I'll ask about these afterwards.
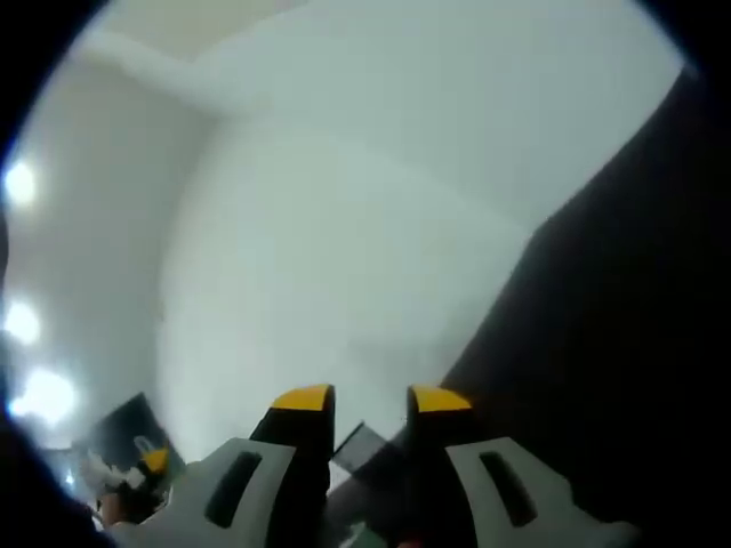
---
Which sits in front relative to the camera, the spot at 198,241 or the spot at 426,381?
the spot at 426,381
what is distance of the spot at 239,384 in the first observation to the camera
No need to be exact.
33in
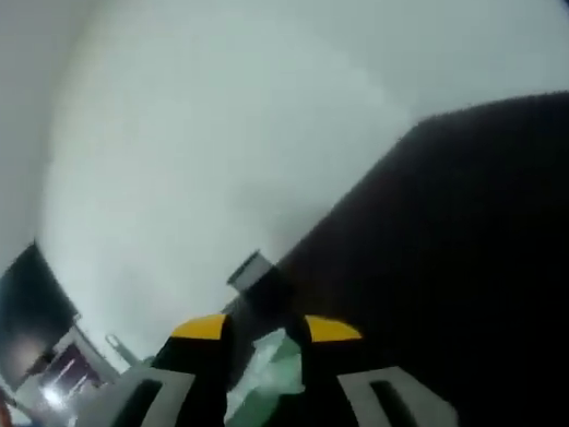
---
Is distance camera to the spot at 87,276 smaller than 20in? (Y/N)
N
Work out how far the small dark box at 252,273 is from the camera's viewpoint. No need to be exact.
15in
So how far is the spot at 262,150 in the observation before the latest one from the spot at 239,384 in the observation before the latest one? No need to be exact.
38in
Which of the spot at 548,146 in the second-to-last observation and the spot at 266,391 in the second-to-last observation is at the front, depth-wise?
the spot at 548,146 in the second-to-last observation
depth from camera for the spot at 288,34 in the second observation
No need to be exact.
21in
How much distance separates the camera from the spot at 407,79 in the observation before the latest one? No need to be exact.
9in
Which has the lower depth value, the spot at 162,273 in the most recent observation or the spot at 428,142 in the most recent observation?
the spot at 428,142 in the most recent observation
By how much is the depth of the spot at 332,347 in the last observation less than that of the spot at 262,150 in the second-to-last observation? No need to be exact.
29in
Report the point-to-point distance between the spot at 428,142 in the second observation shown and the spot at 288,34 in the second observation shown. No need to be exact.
20in
